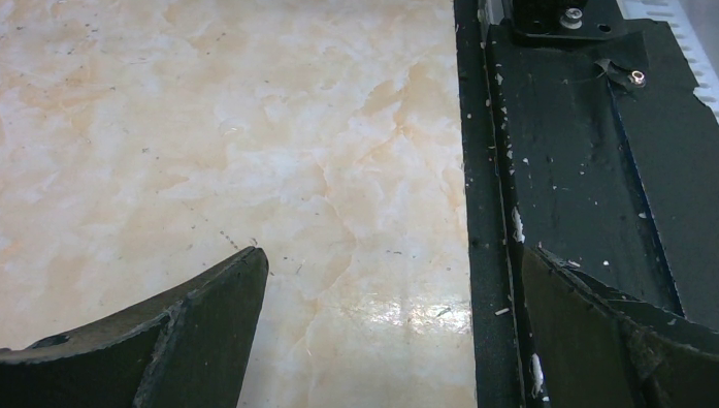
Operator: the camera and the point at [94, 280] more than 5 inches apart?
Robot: Yes
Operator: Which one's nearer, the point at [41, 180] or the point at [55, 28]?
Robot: The point at [41, 180]
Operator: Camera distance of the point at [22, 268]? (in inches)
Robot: 7.6 inches
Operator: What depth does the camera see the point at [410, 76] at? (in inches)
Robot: 9.9 inches
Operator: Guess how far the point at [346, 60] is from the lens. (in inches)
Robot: 10.1 inches
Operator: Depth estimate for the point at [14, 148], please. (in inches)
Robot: 9.0 inches
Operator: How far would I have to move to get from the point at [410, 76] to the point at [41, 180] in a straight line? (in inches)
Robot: 7.5 inches
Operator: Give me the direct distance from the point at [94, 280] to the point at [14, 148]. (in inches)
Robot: 3.6 inches
